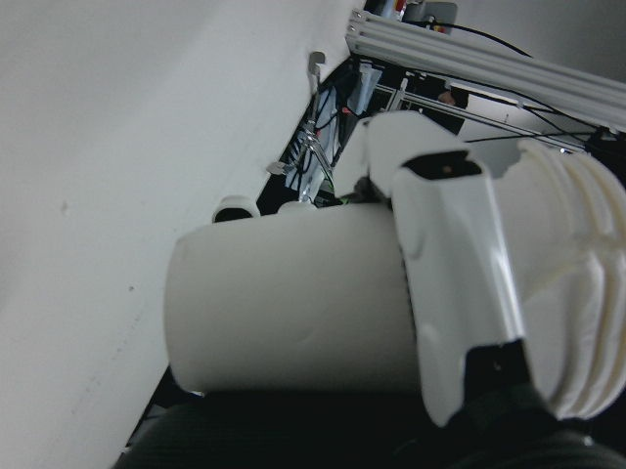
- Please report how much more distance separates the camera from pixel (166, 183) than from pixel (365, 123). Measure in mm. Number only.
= 225
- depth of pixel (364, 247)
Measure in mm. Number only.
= 101
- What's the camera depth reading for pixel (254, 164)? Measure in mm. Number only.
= 506
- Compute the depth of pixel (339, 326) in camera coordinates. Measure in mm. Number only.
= 96
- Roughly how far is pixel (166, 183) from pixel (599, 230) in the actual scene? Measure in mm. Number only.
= 303
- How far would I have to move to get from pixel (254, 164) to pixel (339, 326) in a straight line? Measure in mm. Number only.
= 429
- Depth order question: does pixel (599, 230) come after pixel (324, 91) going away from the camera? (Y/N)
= N
